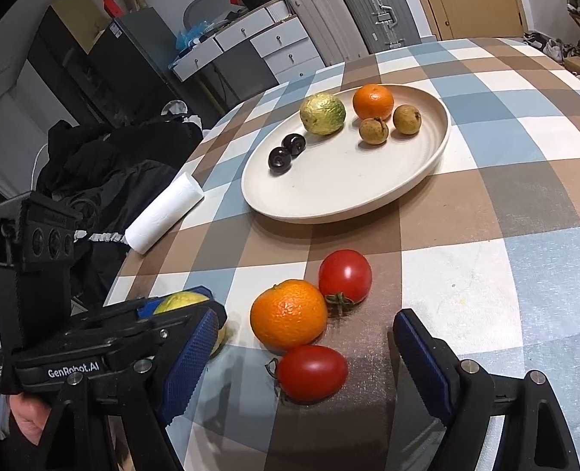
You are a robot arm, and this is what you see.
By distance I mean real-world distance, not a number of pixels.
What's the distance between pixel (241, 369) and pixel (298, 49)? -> about 2.156 m
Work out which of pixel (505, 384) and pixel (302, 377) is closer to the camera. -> pixel (505, 384)
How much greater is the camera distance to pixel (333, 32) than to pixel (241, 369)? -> about 1.323 m
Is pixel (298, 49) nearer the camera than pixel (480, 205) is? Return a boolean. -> false
